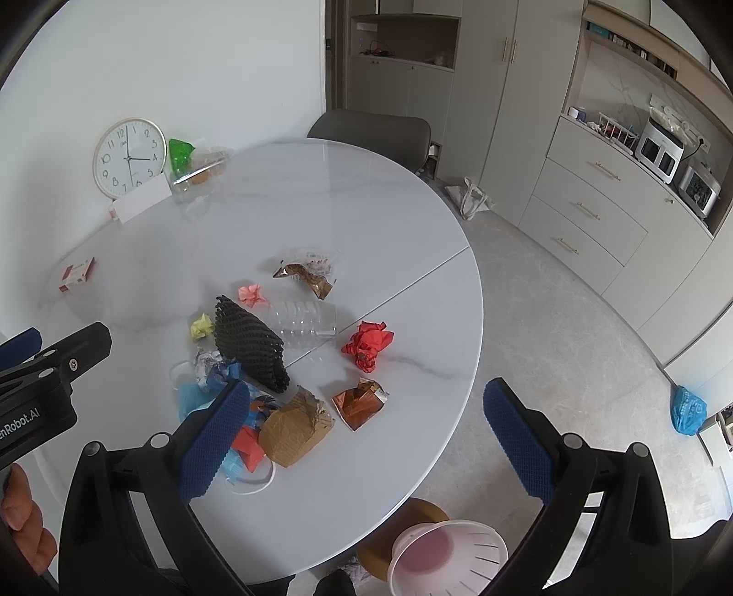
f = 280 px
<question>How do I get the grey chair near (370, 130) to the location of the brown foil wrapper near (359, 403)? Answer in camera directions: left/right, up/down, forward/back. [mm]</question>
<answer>left by 26 mm / down by 744 mm / back by 536 mm</answer>
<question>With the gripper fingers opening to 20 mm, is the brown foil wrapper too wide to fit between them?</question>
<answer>yes</answer>
